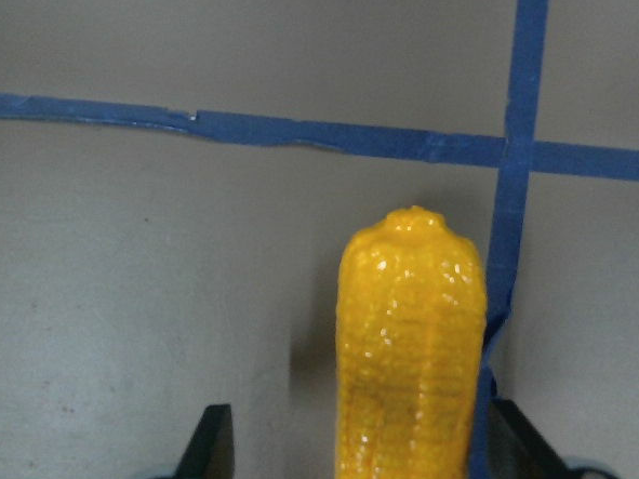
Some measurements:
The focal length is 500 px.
> How far is the point at <329, 263> from me, looking through this camera? Use inches. Return JSON.
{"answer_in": 6.5}
> How distant is the point at <47, 198> from the point at <329, 263>? Use inches. Return JSON.
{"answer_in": 3.8}
> Is distance camera to the point at <53, 334> smaller than 16 in? Return JSON.
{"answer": true}
> What's the range from the camera to the point at <47, 198>? Use inches. Return JSON.
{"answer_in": 6.6}
> what is distance of the point at <197, 143> to the camera
Use inches. Return JSON.
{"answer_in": 6.5}
> How far does the point at <61, 152> sit from the point at <291, 208>? Use inches. Return JSON.
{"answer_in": 3.1}
> What's the distance from my viewpoint to the point at <269, 393>? Use inches. Return JSON.
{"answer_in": 6.7}
> dist the point at <197, 143> to the point at <269, 393>? Use inches. Return JSON.
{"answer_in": 3.4}
